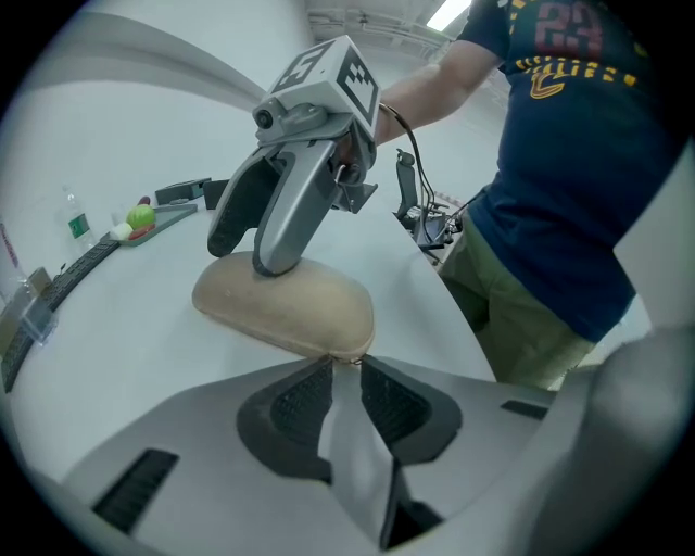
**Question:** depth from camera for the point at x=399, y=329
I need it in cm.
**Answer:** 15.5 cm

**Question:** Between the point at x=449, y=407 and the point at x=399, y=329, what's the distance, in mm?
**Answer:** 109 mm

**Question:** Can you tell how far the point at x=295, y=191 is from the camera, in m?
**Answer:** 0.087 m

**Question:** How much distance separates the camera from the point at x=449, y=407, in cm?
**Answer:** 4.7 cm

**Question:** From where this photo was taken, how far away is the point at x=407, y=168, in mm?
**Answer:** 1529 mm

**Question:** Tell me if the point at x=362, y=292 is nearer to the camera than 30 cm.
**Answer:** yes

